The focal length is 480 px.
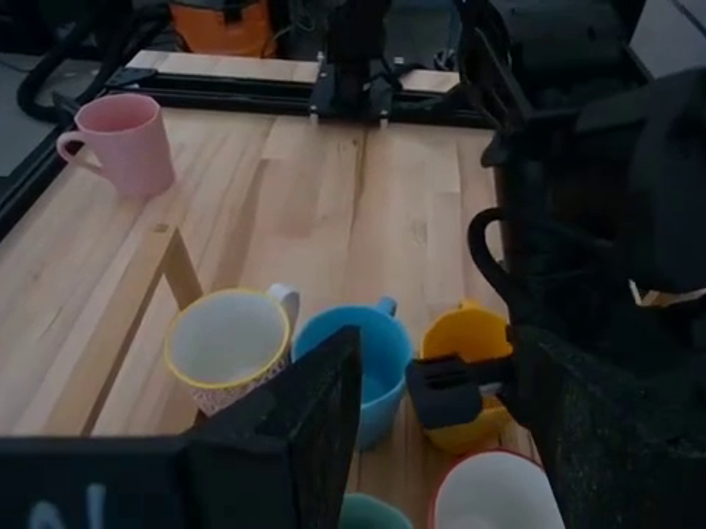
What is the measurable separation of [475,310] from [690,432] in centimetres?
31.9

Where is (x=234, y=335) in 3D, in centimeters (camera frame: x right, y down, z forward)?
(-8.4, 5.2, 35.4)

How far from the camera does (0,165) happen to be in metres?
2.150

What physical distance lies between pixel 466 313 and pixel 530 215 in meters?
0.160

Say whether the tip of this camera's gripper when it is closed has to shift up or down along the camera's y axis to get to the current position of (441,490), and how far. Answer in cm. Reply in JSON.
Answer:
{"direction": "down", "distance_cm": 11.3}

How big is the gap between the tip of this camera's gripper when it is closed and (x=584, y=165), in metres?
0.122

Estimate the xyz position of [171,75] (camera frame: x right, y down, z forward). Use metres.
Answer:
(-0.296, -0.311, 0.816)

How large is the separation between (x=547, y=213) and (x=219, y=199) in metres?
0.485

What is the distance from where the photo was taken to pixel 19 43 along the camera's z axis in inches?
111.18

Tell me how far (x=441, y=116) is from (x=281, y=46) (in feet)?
6.993

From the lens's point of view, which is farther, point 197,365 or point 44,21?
point 44,21

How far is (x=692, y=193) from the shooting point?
0.154m

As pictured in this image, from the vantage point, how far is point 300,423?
6.4cm

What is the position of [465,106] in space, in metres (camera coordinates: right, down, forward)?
(0.181, -0.253, 0.749)

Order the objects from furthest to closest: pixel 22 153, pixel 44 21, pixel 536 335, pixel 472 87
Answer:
pixel 44 21
pixel 22 153
pixel 472 87
pixel 536 335

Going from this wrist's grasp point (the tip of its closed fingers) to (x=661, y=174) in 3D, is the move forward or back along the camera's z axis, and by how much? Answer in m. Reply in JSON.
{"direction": "forward", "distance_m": 0.044}

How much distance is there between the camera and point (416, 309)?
1.641ft

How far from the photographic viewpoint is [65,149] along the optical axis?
1.948ft

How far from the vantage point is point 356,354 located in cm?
9.5

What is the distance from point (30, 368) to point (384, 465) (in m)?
0.330

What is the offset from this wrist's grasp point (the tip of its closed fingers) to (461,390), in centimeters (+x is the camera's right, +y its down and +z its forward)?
(3.4, 4.5, 13.2)

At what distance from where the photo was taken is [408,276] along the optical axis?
0.532 m

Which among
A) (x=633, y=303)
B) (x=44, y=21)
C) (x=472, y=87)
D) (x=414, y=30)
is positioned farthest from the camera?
(x=414, y=30)

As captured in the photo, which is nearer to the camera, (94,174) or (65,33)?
(94,174)

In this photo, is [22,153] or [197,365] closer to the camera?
[197,365]

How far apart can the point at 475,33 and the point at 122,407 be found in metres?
0.402

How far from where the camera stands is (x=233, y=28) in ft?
7.620
